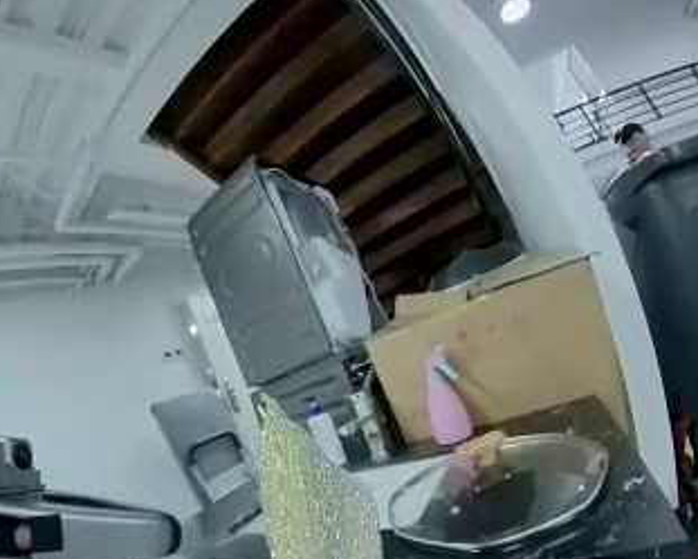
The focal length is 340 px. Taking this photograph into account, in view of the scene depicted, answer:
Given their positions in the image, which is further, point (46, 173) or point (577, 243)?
point (46, 173)

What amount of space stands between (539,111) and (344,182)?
158.7cm

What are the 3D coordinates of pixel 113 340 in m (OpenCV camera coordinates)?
(-1.777, 0.356, 2.211)

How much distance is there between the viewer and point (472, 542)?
0.269 m

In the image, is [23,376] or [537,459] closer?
[537,459]

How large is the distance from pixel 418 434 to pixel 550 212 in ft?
2.559

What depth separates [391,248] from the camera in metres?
2.783

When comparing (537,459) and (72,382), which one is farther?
(72,382)

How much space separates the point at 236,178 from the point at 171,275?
2.031 m

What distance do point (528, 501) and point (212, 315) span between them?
10.255 feet

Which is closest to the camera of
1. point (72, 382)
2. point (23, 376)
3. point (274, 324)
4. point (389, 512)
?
point (389, 512)

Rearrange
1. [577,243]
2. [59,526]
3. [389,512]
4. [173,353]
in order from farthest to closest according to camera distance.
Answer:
[173,353] > [577,243] > [389,512] > [59,526]

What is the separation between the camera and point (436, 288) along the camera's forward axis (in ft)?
5.654

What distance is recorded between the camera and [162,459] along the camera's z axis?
76.80 inches

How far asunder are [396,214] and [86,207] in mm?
2096

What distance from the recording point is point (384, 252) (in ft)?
9.196

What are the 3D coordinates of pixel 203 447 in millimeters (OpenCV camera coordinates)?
(-1067, 1169, 2089)

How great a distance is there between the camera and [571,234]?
0.864m

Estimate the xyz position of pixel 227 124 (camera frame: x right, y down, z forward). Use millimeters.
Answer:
(-688, -951, 1999)

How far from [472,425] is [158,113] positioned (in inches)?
83.29

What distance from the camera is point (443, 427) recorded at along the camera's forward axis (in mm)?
667

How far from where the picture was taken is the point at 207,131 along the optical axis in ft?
6.562

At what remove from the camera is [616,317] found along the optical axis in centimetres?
76.0
